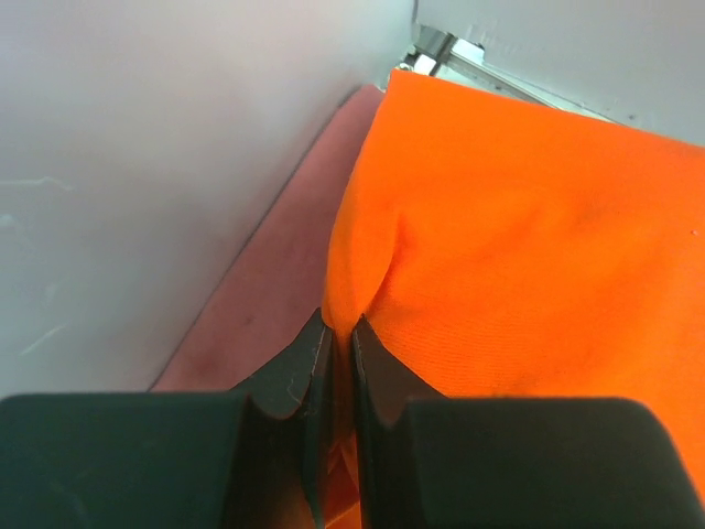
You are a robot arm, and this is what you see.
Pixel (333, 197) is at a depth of 20.0 centimeters.
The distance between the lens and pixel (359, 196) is 16.0 centimeters.
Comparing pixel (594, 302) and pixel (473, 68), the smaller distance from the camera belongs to pixel (594, 302).
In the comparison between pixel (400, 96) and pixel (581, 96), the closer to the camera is pixel (400, 96).
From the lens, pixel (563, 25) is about 19.8 centimeters away.
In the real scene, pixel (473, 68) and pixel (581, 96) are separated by 5.8 centimeters, point to point.
